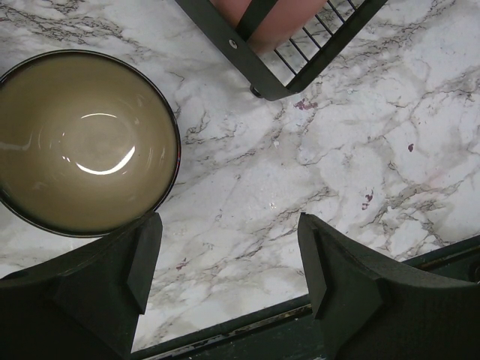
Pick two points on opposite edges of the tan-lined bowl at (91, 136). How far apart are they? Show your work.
True size: about 12.3 cm
Opposite edges: (90, 52), (90, 236)
Size in the image = 236 - 52 = 184 px
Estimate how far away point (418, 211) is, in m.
0.363
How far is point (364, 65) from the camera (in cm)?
31.5
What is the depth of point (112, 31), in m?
0.247
